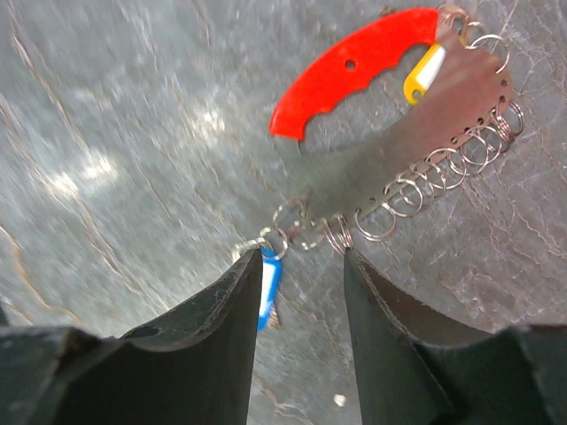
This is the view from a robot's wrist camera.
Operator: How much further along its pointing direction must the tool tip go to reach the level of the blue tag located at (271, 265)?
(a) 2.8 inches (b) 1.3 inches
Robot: (b)
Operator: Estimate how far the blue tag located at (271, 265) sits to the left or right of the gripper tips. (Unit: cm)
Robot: left 1.8 centimeters
